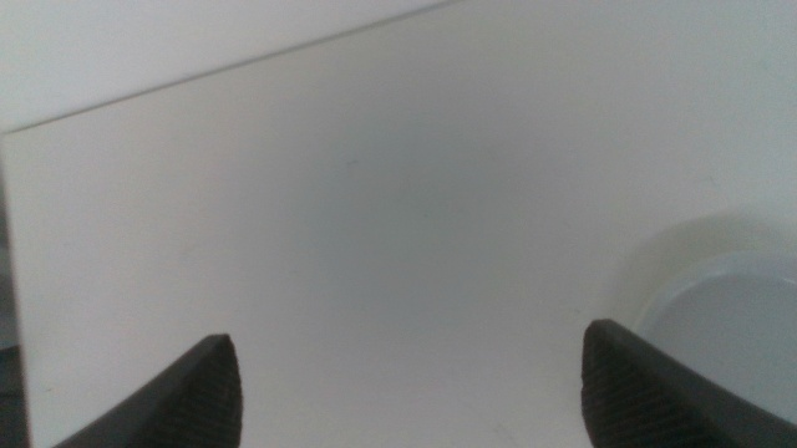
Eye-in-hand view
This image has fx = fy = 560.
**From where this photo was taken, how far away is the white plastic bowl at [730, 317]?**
About 401 mm.

